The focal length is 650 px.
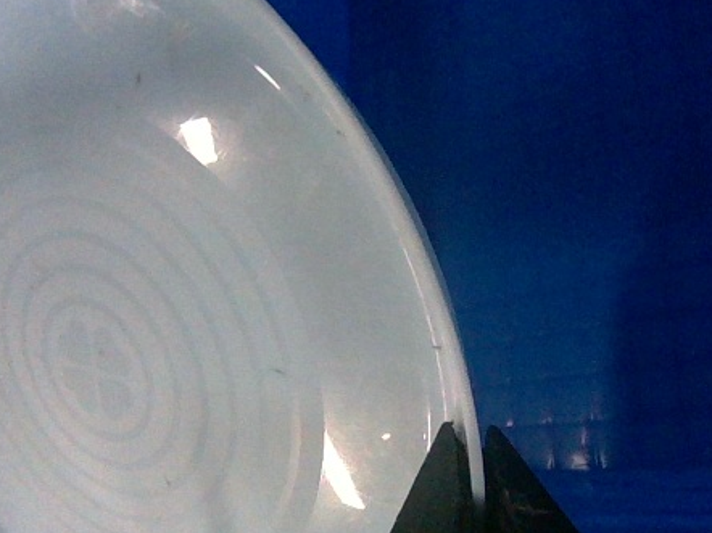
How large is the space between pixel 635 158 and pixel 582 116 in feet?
0.125

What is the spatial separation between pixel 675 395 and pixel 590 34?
0.619 feet

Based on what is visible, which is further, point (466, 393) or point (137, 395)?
point (137, 395)

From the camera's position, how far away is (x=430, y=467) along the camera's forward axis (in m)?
0.083

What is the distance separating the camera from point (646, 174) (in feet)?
0.995

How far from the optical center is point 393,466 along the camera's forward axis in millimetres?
108

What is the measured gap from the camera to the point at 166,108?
11.4cm

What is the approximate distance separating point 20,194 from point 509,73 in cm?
28.6

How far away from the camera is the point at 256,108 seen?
0.349ft

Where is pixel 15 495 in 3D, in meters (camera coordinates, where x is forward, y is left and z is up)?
(0.167, 0.086, -0.058)

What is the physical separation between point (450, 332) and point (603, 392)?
0.772 ft

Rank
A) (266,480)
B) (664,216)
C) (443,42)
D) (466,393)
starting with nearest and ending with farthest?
(466,393)
(266,480)
(664,216)
(443,42)

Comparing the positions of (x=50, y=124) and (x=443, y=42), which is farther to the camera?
(x=443, y=42)

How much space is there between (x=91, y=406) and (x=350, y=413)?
6.8 centimetres

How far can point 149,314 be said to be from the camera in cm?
13.2

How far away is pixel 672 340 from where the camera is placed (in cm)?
28.5

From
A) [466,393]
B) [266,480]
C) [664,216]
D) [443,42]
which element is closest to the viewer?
[466,393]

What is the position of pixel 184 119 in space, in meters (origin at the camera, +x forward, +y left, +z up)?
(0.113, 0.029, 0.025)

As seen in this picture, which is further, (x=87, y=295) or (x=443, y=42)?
(x=443, y=42)

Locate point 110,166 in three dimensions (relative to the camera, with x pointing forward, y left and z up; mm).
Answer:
(125, 45, 18)

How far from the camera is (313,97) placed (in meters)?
0.099

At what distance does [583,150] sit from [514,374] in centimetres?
12.1

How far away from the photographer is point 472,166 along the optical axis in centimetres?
36.9
